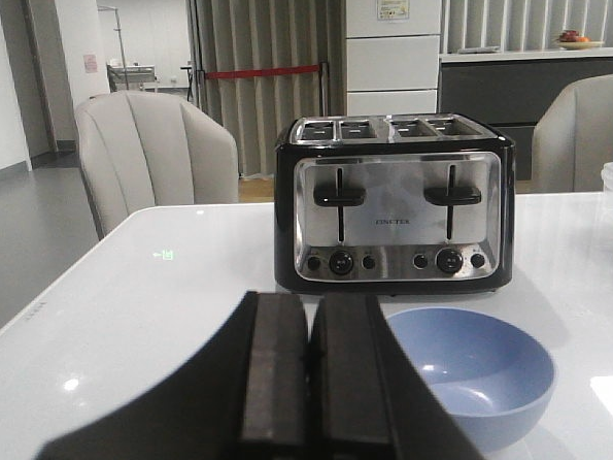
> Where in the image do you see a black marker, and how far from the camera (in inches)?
This image doesn't seem to have a black marker in it.
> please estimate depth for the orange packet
I can't answer that: there isn't an orange packet in the photo.
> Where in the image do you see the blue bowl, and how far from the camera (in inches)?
(476,376), 16.2 in
